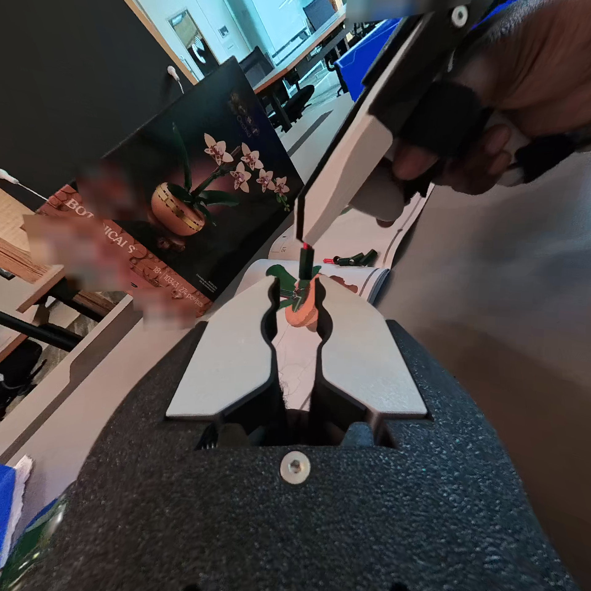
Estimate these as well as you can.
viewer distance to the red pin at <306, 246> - 0.130 metres
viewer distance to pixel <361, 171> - 0.105 metres
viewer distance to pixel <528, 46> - 0.101 metres
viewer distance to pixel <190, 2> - 3.790 metres
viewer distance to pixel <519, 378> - 0.127 metres
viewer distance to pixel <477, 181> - 0.142 metres
